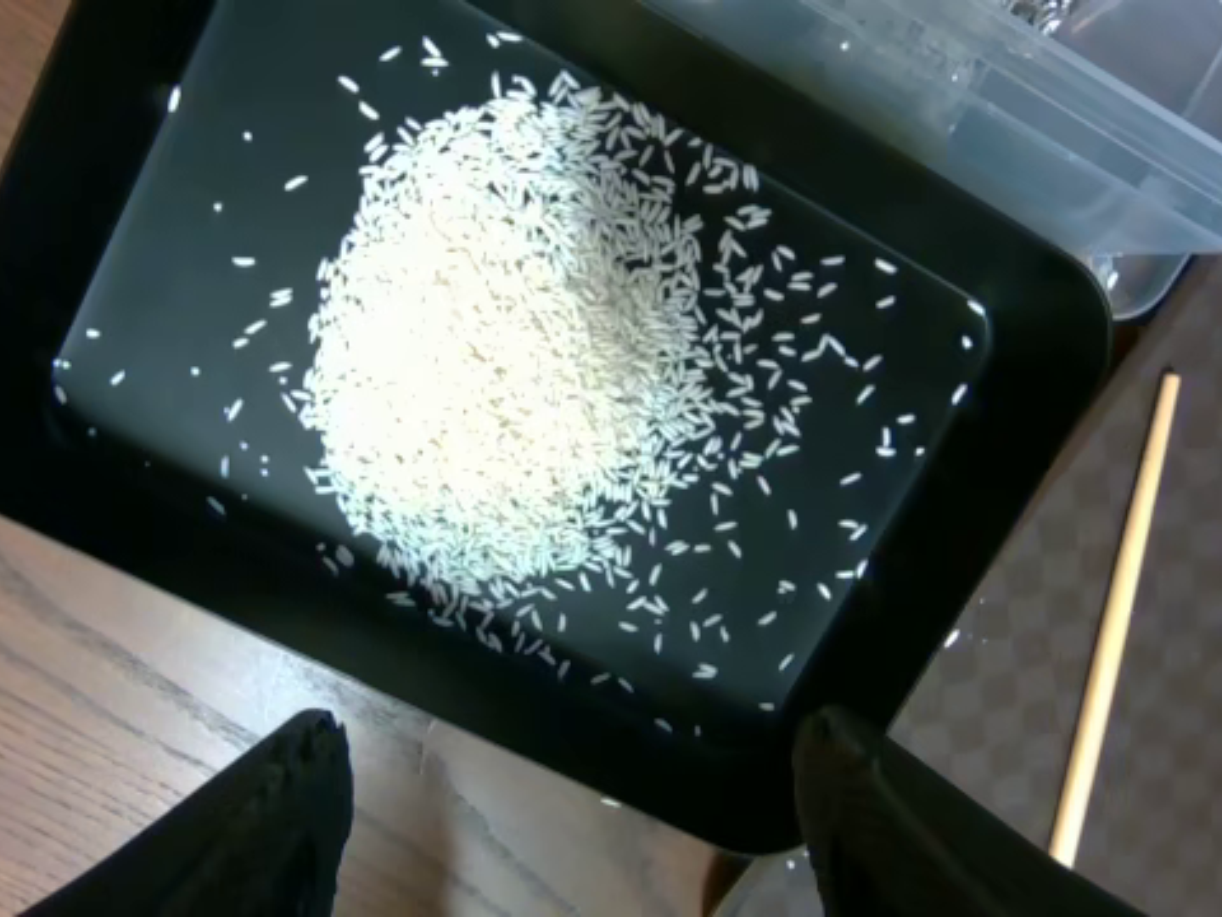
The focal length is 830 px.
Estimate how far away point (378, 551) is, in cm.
25.8
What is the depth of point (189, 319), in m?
0.24
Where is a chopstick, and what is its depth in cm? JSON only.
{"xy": [1139, 518], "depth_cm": 26.9}
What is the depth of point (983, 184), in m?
0.22
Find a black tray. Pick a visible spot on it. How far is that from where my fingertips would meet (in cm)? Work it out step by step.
Where the fingertips would meet: pixel (557, 753), depth ≈ 9.5 cm
Black tray: pixel (92, 467), depth ≈ 24.7 cm
Forward = object depth − fingertip depth = 24.7 − 9.5 = 15.2 cm
Right of the fingertips ≈ -14.1 cm
Down from the fingertips ≈ -3.2 cm
Distance = √(forward² + right² + down²) = √(15.2² + (-14.1)² + (-3.2)²) = 21.0 cm
